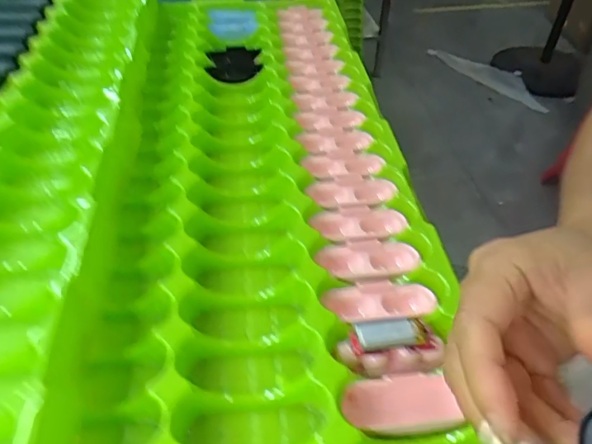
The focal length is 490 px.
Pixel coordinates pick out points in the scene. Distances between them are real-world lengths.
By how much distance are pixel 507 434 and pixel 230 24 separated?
1.514 ft

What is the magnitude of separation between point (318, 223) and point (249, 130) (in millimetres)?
119

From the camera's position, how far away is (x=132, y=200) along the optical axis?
0.34 m

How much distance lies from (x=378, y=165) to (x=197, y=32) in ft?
0.77

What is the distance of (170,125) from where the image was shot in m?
0.39

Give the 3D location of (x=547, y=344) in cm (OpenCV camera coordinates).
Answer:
(10.9, 5.3, 21.4)

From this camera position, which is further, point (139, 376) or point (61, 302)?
point (139, 376)

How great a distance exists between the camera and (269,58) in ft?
1.45

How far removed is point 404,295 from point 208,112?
0.22 meters

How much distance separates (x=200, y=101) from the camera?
40.1cm

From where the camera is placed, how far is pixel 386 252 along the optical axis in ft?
0.99

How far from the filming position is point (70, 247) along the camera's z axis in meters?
0.25

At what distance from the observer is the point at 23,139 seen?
335mm

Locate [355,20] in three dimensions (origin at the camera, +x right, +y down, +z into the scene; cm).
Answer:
(16.6, -56.4, 136.5)

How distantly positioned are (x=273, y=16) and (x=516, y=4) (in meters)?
2.10

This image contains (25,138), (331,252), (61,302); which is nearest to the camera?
(61,302)

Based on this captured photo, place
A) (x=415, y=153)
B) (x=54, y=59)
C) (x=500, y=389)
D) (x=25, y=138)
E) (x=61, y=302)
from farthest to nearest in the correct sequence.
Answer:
(x=415, y=153) → (x=54, y=59) → (x=25, y=138) → (x=61, y=302) → (x=500, y=389)

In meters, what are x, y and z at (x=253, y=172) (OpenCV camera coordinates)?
(-0.032, -0.037, 0.366)

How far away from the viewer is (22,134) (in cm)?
33.6

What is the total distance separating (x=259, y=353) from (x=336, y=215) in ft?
0.34

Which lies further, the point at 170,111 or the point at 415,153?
the point at 415,153

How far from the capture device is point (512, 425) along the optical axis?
15.4cm

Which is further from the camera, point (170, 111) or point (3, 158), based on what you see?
point (170, 111)
